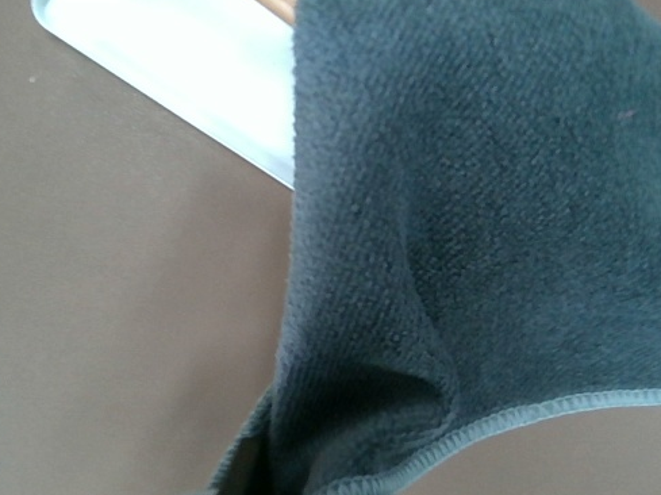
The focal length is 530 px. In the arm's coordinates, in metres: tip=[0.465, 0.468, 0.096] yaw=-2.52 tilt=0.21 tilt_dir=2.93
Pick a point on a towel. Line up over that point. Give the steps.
Towel: pixel (502, 213)
Spot straight below the gripper: (297, 470)
Error right in the picture ~ 0.056 m
Error up in the picture ~ 0.080 m
Picture right, in the arm's axes = (cos(yaw), sin(yaw)) = (cos(-2.52), sin(-2.52)) = (-0.813, -0.582)
Picture up, in the arm's axes = (-sin(yaw), cos(yaw)) = (0.582, -0.813)
Move = error right * picture right + error up * picture up = 0.056 * (-0.813, -0.582) + 0.080 * (0.582, -0.813) = (0.001, -0.098) m
Goal = tip + move = (0.465, 0.468) + (0.001, -0.098) = (0.466, 0.370) m
Distance to move = sqrt(0.001**2 + (-0.098)**2) = 0.098 m
Lined up already (within 0.02 m)? 0.098 >= 0.02, so no
